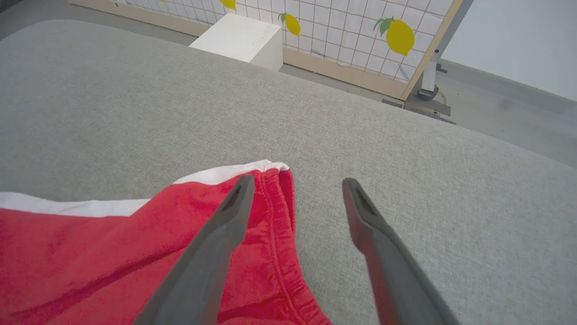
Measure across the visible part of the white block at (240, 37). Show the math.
Real size ≈ 23.5 cm
Endpoints: (208, 29), (282, 49)
Apparent size = √((282 − 208)² + (49 − 29)²) = 77 px
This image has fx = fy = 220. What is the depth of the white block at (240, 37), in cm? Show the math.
Distance from the camera = focal length × real size / apparent size = 220 × 23.5 / 77 = 67.1 cm
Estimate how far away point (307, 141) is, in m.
0.226
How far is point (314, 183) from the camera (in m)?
0.201
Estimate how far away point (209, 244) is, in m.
0.072
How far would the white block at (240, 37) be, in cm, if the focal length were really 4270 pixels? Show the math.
Distance from the camera = focal length × real size / apparent size = 4270 × 23.5 / 77 = 1303.2 cm
